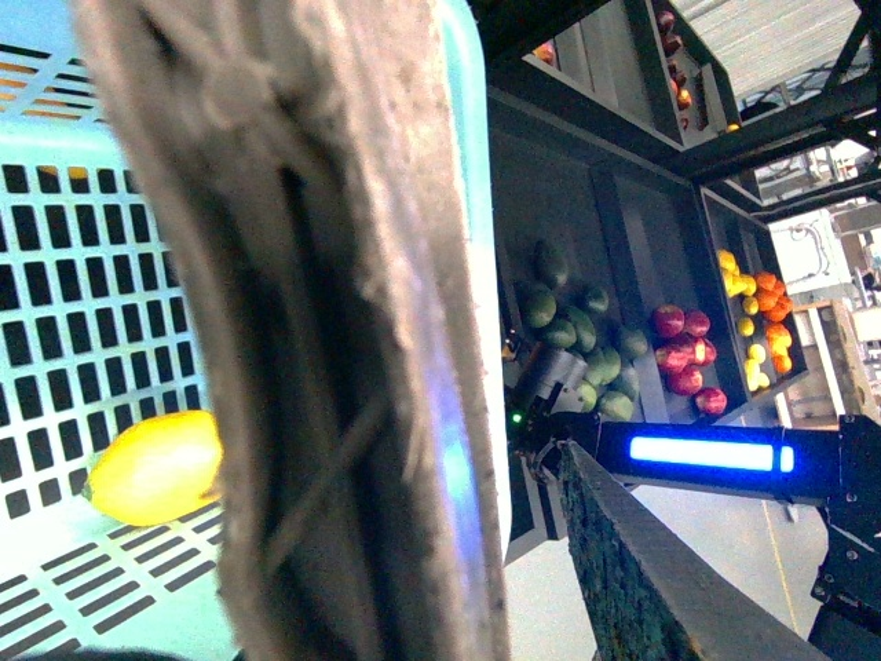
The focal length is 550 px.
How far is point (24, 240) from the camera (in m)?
0.274
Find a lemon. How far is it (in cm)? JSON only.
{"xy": [153, 470], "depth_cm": 29.3}
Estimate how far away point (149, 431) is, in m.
0.301
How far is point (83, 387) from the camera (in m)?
0.296
